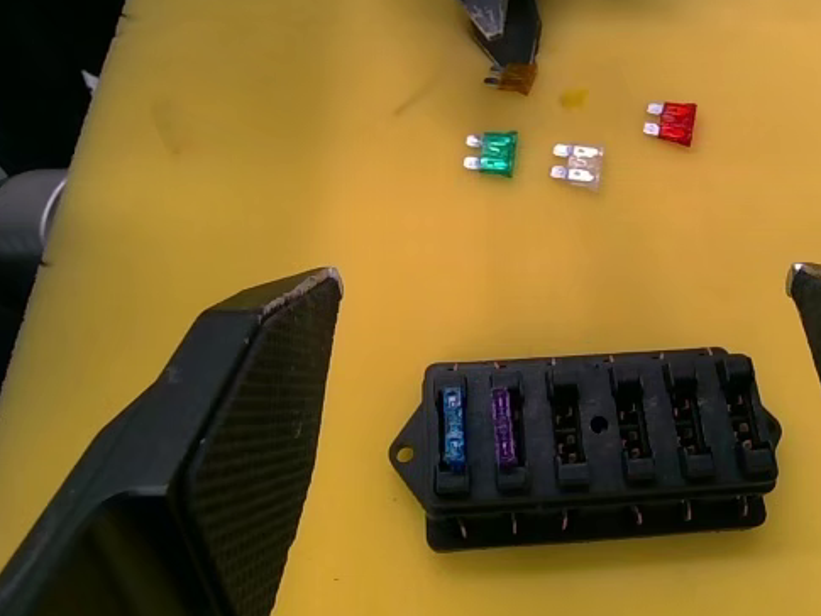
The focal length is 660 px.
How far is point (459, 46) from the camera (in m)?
0.265
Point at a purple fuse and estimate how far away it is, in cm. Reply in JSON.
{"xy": [501, 400], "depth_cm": 17.2}
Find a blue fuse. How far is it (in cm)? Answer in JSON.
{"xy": [452, 395], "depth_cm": 17.2}
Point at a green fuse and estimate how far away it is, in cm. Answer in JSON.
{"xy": [498, 146], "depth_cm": 24.1}
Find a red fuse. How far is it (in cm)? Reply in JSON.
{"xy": [674, 124], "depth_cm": 25.1}
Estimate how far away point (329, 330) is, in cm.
9.7
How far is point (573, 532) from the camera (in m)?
0.175
